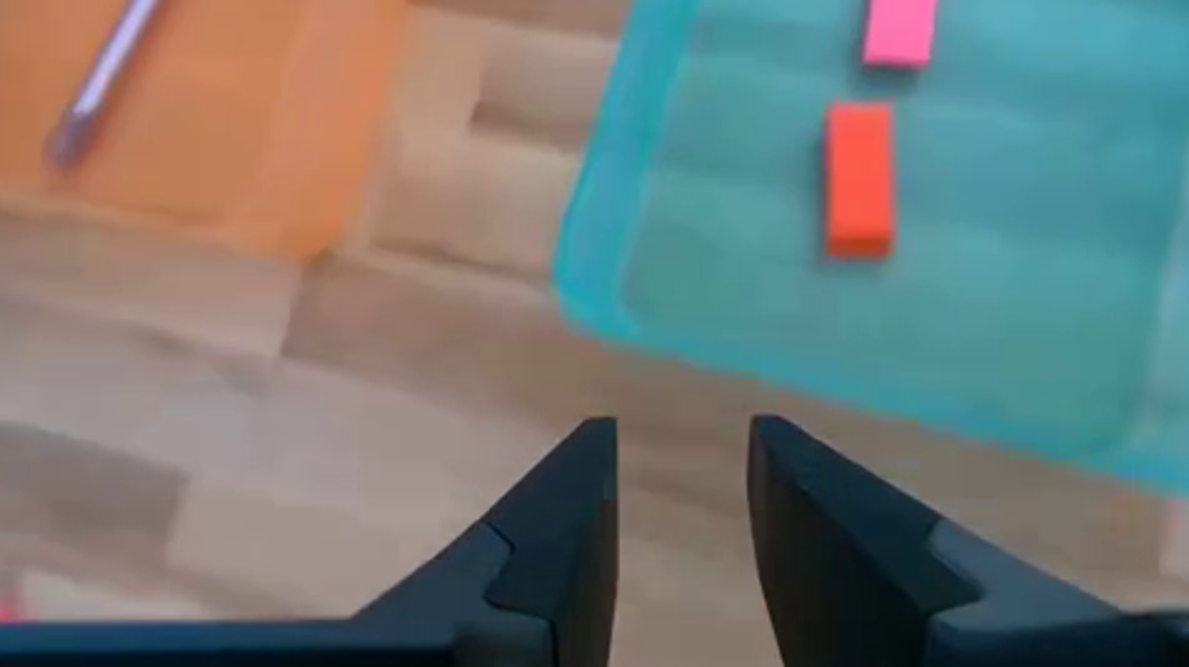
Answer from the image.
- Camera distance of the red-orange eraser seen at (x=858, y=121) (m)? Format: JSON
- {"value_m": 0.263}
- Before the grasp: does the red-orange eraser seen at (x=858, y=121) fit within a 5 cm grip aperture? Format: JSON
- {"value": true}
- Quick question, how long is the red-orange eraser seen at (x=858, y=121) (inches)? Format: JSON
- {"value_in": 2.0}
